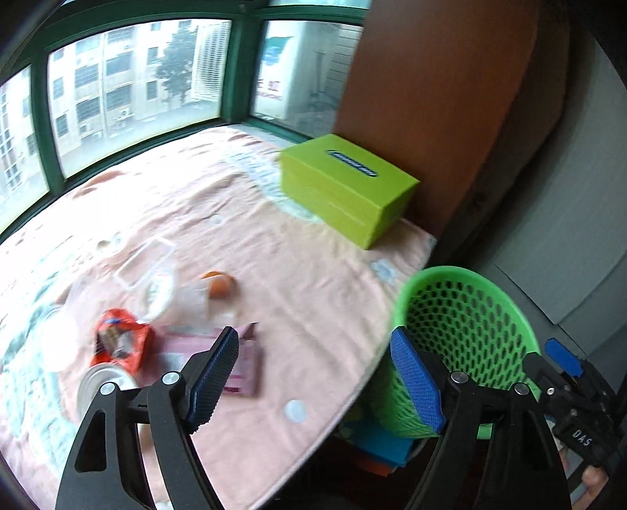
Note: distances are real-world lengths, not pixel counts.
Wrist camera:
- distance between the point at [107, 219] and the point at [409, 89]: 588mm
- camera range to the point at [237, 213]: 384mm
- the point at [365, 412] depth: 391mm
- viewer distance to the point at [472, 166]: 322mm
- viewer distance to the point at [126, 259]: 279mm
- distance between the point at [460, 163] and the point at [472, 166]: 22mm
